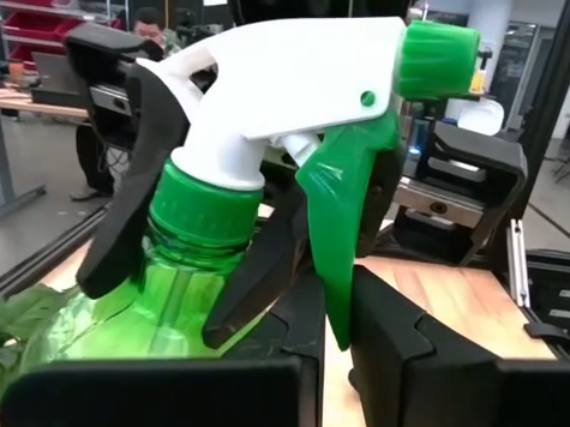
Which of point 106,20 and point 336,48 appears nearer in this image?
point 336,48

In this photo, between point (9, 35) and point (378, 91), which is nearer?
point (378, 91)

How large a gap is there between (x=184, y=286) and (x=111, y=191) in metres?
3.243

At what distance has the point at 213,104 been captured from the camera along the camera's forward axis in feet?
0.402

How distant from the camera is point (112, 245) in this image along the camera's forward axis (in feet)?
0.407

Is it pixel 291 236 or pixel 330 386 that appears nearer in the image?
pixel 291 236

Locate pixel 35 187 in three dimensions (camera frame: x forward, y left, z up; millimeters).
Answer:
(3024, 1902, 196)

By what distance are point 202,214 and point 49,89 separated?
247.2cm

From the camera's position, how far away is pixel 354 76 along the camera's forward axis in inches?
3.97

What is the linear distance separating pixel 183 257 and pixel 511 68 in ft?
16.705

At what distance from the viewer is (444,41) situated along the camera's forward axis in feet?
0.312

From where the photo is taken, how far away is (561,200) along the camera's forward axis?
12.045 feet

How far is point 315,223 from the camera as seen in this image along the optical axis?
0.098 meters

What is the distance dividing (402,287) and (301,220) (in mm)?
556

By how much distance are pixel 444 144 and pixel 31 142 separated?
15.536ft

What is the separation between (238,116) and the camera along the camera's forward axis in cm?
11.8

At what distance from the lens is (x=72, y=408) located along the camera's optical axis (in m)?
0.037

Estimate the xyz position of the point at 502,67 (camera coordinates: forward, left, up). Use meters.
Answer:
(4.209, -2.414, 1.621)

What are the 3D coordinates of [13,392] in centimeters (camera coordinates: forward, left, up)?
(3.7, 2.5, -1.7)

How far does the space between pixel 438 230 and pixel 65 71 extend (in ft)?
8.006

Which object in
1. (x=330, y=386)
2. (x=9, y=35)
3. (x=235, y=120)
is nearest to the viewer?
(x=235, y=120)

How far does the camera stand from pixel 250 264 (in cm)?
12.2

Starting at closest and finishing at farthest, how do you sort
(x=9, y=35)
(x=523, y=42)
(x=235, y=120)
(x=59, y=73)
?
(x=235, y=120)
(x=59, y=73)
(x=523, y=42)
(x=9, y=35)
